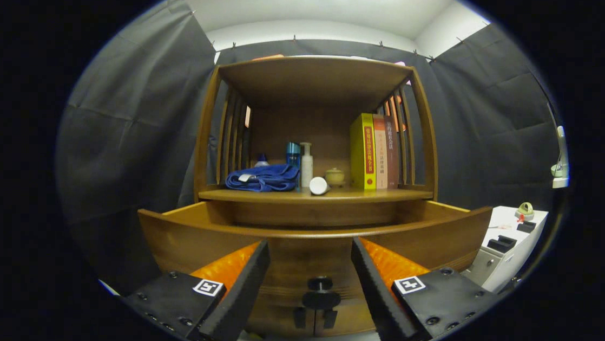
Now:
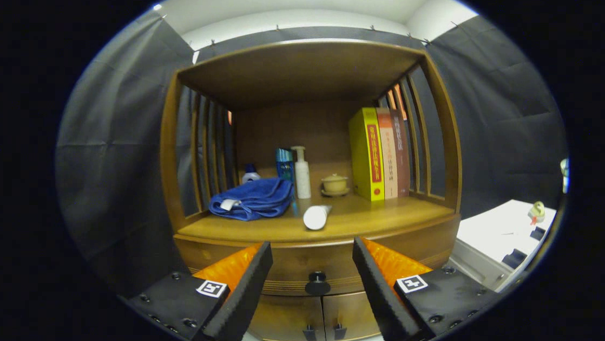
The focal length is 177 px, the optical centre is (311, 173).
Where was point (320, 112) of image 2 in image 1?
[327, 116]
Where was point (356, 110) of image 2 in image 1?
[356, 115]
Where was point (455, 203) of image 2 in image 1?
[433, 189]
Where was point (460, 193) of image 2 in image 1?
[436, 181]
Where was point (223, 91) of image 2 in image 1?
[250, 89]
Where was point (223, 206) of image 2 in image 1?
[240, 178]
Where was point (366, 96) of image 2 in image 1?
[367, 105]
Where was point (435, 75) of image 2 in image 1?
[419, 88]
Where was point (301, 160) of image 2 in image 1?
[307, 154]
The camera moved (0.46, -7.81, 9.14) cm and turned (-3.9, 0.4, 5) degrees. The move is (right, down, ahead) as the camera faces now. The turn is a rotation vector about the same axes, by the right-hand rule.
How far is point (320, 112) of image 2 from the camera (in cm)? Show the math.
Match in image 1: (327, 116)
Lens distortion: too large to triangulate
Estimated depth ≈ 60.3 cm
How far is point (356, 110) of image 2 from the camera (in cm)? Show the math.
Match in image 1: (356, 115)
Lens distortion: too large to triangulate
Estimated depth ≈ 60.0 cm
